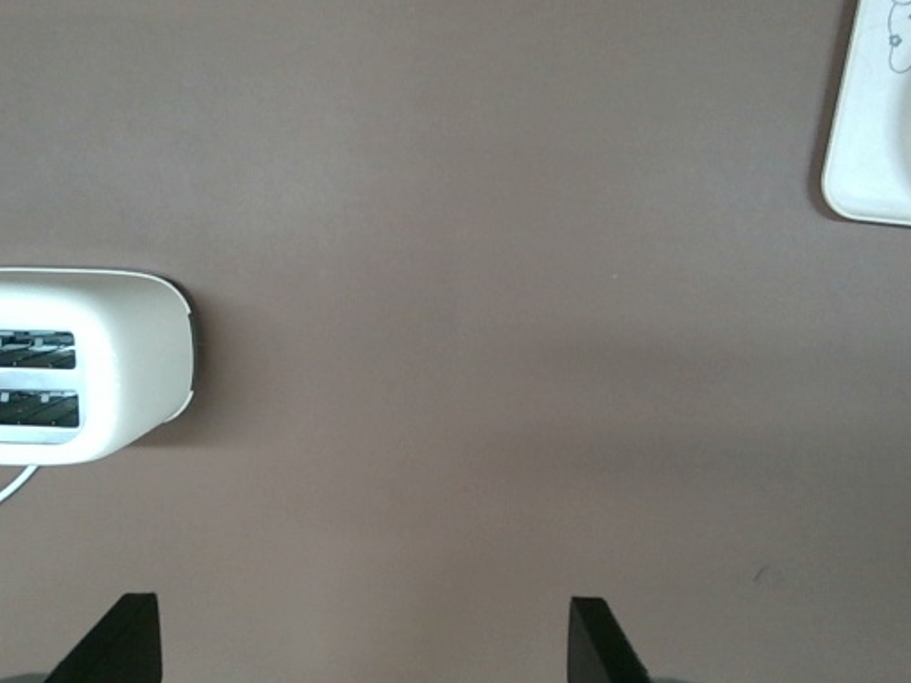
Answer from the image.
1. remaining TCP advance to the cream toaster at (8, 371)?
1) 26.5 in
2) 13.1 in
2) 13.1 in
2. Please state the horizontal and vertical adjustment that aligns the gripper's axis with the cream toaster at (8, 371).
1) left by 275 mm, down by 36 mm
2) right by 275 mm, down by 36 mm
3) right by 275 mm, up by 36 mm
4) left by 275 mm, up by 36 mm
4) left by 275 mm, up by 36 mm
